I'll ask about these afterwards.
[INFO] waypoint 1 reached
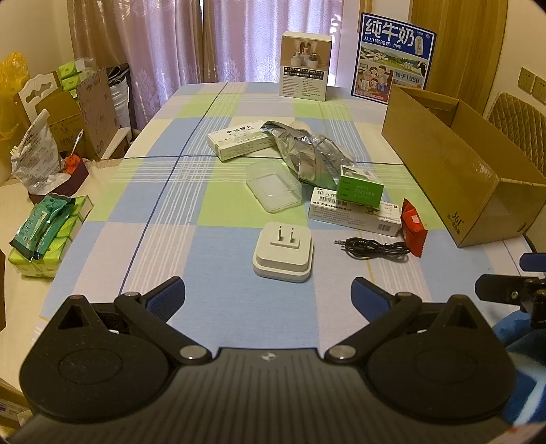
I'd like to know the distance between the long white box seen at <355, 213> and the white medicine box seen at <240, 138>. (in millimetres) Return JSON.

{"result_mm": 248}

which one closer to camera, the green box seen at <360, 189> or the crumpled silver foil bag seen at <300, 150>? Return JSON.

{"result": "green box"}

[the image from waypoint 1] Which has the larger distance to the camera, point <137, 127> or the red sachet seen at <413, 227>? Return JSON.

{"result": "point <137, 127>"}

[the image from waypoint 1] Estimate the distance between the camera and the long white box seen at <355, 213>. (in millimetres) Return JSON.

{"result_mm": 314}

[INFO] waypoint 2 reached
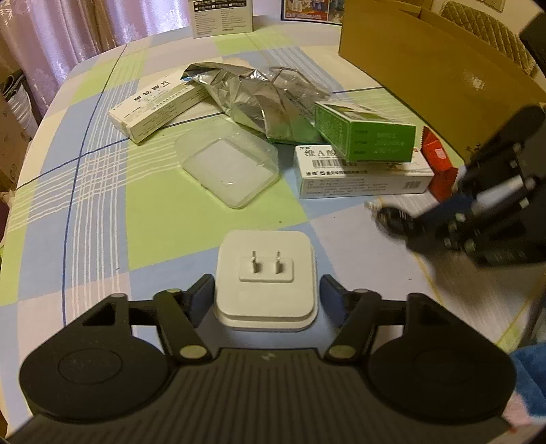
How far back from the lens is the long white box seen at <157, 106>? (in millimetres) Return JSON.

{"result_mm": 251}

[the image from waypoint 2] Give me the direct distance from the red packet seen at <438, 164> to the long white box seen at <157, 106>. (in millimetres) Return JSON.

{"result_mm": 298}

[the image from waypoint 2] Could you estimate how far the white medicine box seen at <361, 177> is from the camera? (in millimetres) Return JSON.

{"result_mm": 191}

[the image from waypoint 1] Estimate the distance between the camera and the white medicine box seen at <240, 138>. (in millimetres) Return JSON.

{"result_mm": 442}

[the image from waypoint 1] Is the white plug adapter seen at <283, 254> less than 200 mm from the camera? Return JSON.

{"result": false}

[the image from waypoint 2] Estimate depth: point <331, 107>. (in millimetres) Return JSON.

{"result_mm": 206}

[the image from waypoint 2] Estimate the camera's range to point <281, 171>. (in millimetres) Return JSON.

{"result_mm": 229}

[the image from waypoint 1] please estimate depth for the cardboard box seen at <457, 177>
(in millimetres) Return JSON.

{"result_mm": 295}

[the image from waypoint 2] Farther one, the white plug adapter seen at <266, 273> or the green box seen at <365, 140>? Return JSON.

{"result": "green box"}

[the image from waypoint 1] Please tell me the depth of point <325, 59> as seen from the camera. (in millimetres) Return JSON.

{"result_mm": 560}

